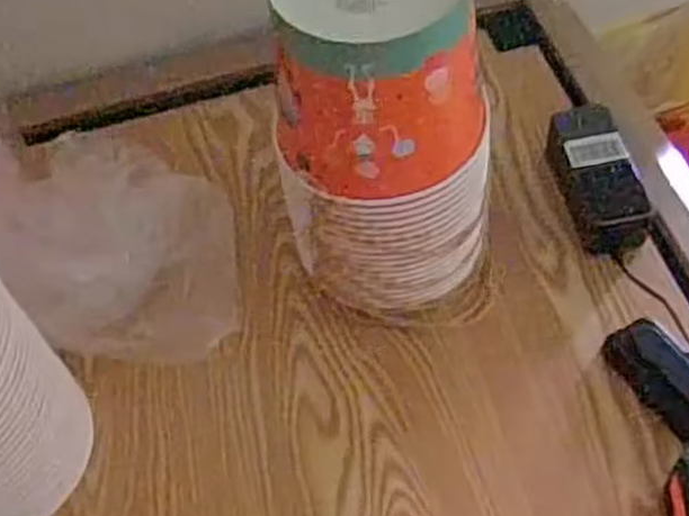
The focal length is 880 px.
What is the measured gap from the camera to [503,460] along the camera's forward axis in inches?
25.81

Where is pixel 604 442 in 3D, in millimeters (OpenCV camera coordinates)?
(194, 138, 654)

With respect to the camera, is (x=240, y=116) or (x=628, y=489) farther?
(x=240, y=116)

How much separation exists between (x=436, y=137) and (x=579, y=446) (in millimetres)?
257

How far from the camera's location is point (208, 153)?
85.0 cm

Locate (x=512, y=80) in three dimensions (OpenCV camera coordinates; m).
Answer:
(0.167, -0.176, 0.881)

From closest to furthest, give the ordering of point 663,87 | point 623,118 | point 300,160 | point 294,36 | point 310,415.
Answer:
point 294,36
point 300,160
point 310,415
point 623,118
point 663,87

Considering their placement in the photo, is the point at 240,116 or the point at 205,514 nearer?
the point at 205,514

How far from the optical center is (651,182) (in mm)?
807

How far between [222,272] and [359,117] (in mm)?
235

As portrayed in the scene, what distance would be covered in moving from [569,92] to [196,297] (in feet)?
1.409

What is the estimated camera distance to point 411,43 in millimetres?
538

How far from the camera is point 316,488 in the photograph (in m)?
0.652

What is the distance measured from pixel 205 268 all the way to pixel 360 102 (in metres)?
0.246

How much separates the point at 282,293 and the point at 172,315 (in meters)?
0.093

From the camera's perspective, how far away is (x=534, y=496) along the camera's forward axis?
63.7cm

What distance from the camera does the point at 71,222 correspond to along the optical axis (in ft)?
2.288

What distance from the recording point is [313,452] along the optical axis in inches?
26.39

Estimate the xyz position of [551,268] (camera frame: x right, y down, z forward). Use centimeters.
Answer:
(17.5, 0.9, 74.9)

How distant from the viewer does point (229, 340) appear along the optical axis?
0.729 m

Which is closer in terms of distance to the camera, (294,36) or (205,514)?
(294,36)

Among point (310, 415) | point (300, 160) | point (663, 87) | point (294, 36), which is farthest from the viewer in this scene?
point (663, 87)

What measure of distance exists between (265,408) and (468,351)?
0.169 metres
